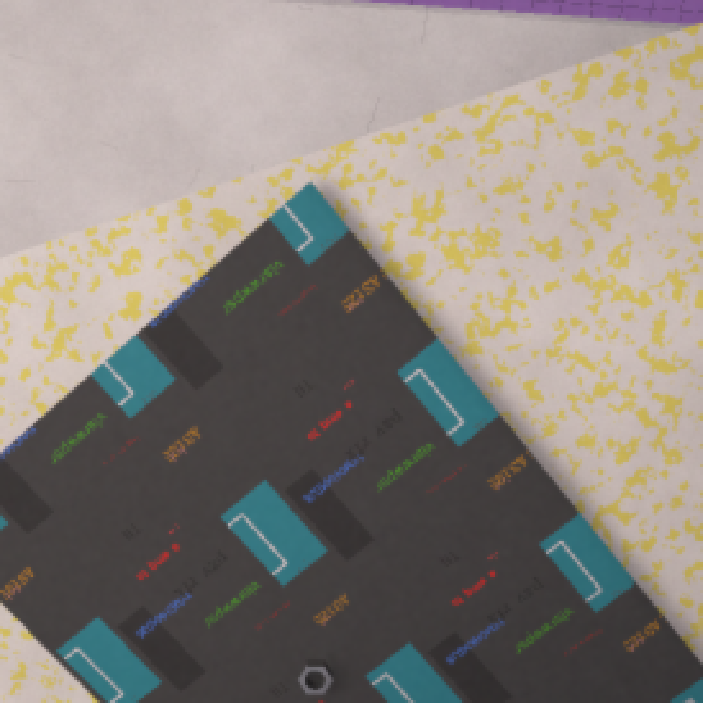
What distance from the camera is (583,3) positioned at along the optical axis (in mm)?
998

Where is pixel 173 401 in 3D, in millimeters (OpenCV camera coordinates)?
(-54, 16, 272)

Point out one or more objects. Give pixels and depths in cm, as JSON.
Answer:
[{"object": "nut", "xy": [314, 686], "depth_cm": 28.1}, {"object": "book", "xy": [368, 558], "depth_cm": 27.9}]

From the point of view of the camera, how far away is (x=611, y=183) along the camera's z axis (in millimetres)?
273

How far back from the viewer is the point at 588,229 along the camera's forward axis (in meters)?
0.275

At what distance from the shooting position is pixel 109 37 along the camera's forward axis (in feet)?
0.882

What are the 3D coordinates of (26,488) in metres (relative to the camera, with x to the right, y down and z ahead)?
(-0.101, 0.043, 0.275)

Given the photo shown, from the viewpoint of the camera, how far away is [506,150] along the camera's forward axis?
0.272m

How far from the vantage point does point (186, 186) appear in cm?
27.4

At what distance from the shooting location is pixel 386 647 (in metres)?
0.283

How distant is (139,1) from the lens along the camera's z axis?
0.878 ft
